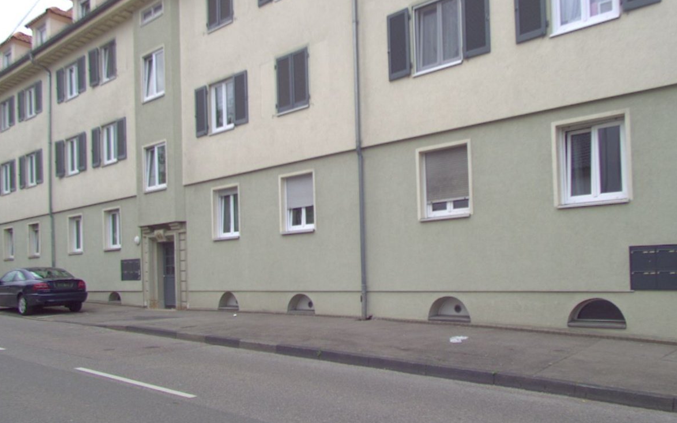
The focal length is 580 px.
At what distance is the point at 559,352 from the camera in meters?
8.56

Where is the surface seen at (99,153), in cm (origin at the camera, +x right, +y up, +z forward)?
(-863, 201, 2094)

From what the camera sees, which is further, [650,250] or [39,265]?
[39,265]

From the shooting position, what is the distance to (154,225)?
59.3 feet

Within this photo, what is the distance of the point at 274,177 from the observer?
14.9 metres

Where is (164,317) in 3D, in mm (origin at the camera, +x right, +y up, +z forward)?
(-5211, -3104, 17069)

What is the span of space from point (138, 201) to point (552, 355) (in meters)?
14.3

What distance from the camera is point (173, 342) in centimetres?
1166

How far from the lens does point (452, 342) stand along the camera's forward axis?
982 centimetres

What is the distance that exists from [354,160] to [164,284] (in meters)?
8.84

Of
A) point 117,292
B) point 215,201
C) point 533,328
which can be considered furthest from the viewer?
point 117,292

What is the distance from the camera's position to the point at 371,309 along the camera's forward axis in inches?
497

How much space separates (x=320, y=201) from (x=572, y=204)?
5.84 metres

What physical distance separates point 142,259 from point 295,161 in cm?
762

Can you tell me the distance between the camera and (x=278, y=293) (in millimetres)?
14610

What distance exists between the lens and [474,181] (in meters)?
11.2

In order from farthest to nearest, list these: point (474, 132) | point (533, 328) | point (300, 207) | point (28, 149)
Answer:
point (28, 149)
point (300, 207)
point (474, 132)
point (533, 328)

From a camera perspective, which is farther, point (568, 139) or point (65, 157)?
point (65, 157)

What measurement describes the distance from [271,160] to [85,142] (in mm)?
10382

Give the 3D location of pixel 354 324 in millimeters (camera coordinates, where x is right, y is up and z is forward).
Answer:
(359, -2452, 12635)

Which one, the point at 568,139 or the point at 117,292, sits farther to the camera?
the point at 117,292

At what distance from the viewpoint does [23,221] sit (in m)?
25.3

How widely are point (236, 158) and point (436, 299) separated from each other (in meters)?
7.12
